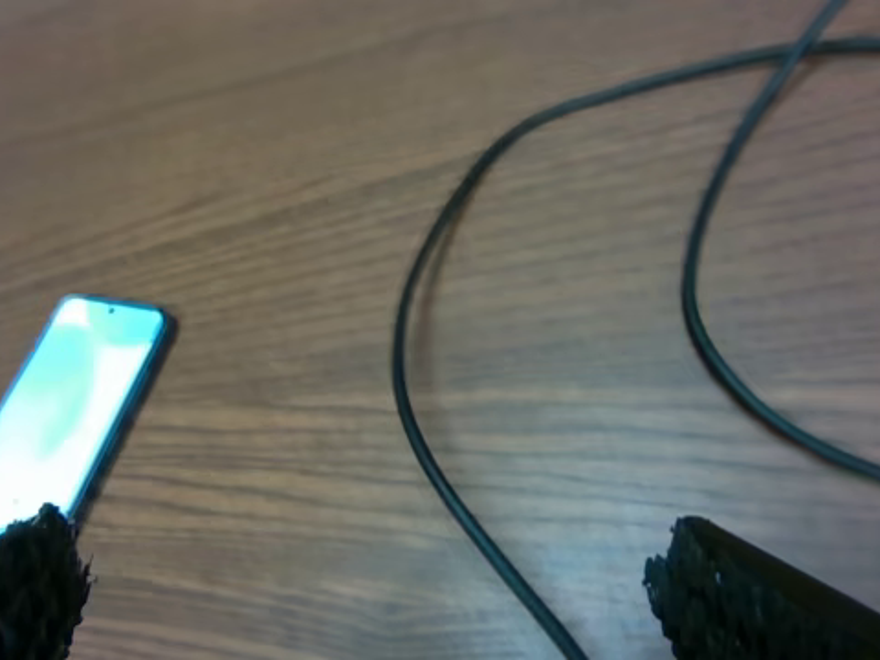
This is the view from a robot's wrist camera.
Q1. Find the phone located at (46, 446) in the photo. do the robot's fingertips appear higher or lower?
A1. Lower.

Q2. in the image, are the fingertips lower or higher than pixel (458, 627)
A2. Higher.

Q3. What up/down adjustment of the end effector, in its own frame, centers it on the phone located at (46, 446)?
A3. 8.4 cm down.

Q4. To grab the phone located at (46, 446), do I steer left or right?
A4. Left.

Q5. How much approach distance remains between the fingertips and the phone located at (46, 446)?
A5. Approx. 14.2 cm.

